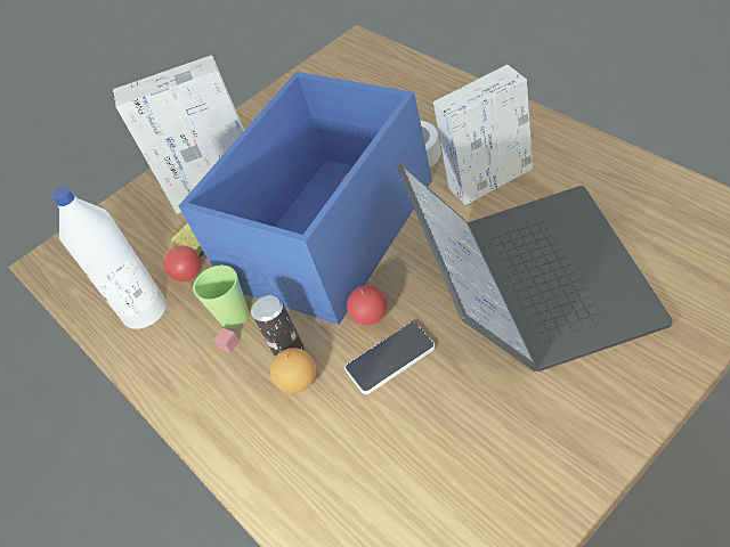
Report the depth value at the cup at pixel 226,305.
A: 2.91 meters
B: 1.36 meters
B
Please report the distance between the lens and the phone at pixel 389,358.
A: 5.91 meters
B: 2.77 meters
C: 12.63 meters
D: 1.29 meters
D
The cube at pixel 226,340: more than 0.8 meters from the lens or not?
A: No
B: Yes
B
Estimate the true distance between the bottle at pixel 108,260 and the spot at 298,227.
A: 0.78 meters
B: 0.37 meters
B
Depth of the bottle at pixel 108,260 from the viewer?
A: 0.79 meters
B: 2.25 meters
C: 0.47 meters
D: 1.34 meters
D
